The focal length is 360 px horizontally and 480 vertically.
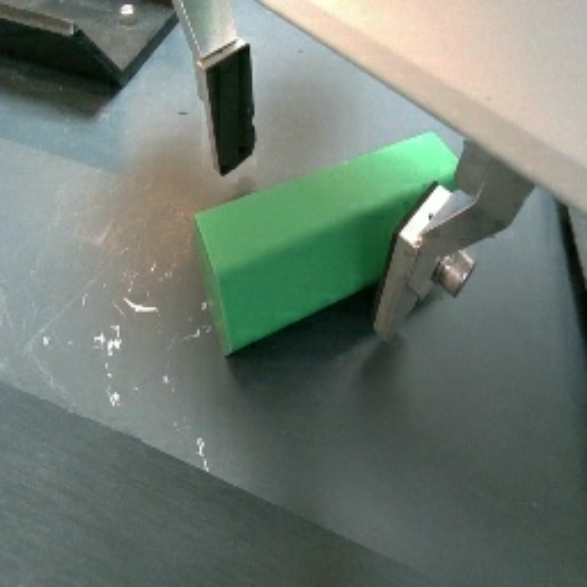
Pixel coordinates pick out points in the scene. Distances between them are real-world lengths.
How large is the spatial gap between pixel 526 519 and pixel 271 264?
10.1 centimetres

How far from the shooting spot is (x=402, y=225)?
112 millimetres

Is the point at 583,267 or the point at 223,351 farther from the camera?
the point at 583,267

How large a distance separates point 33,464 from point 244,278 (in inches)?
2.59

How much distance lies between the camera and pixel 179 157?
0.187 meters

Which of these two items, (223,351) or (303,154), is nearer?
(223,351)

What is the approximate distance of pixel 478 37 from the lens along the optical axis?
62mm

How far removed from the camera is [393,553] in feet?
0.348

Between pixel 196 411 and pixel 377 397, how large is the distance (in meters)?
0.064

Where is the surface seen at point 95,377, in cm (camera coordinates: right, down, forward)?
(-6.9, 2.3, 12.8)

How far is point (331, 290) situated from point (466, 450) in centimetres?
6.2

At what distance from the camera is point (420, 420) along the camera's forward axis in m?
0.126

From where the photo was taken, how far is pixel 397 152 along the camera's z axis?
0.449 feet

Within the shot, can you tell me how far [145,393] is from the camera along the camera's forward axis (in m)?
0.126

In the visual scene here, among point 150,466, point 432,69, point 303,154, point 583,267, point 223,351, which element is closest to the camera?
point 432,69

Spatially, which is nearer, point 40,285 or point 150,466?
point 150,466

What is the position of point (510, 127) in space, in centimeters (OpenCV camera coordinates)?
(3.9, -2.2, 6.1)

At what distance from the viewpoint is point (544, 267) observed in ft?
0.535

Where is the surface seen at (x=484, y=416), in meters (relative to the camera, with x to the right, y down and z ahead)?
(0.071, 0.033, 0.128)

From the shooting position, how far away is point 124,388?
126 mm

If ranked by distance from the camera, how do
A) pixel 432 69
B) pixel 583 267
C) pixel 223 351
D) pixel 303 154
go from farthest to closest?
pixel 303 154 > pixel 583 267 > pixel 223 351 > pixel 432 69

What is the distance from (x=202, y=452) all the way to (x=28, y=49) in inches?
8.07
